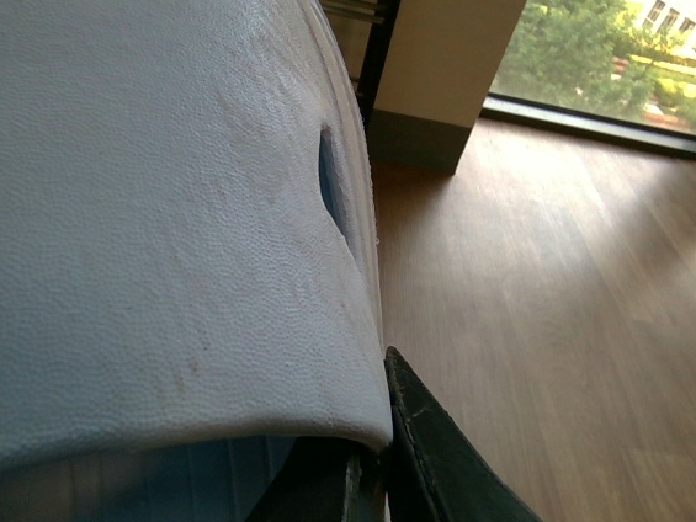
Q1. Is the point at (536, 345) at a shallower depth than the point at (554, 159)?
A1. Yes

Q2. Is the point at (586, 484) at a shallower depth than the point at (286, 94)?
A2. No

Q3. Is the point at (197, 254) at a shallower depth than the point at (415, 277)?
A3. Yes

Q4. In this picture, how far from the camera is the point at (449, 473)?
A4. 2.6 inches

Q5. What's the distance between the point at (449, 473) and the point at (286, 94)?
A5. 2.5 inches

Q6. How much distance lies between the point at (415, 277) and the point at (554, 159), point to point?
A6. 29.0 inches

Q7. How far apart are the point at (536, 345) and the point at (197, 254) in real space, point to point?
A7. 31.3 inches

